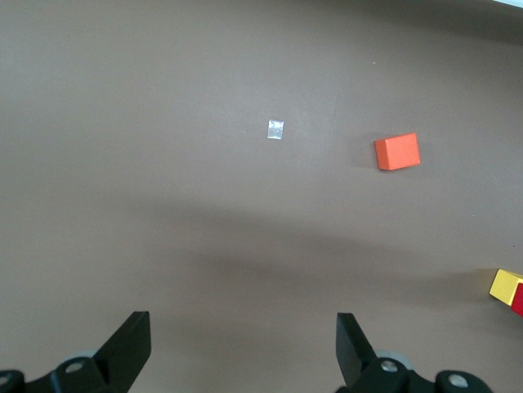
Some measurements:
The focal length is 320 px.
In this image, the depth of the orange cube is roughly 0.490 meters.
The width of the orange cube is 0.068 meters.
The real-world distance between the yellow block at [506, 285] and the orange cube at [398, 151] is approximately 0.308 meters.
